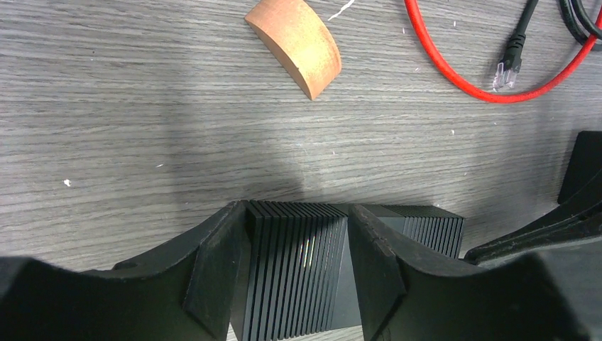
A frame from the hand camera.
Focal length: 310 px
[request] Range to the spot at (483, 133)? Answer in cm. Number only.
[reply] 22.6
[request] From where this photo was taken, how far away is the spot at (107, 239)? Answer in cm. Number only.
[reply] 13.8
[request] Say the depth of the spot at (477, 101). Answer in cm. Number only.
[reply] 21.8
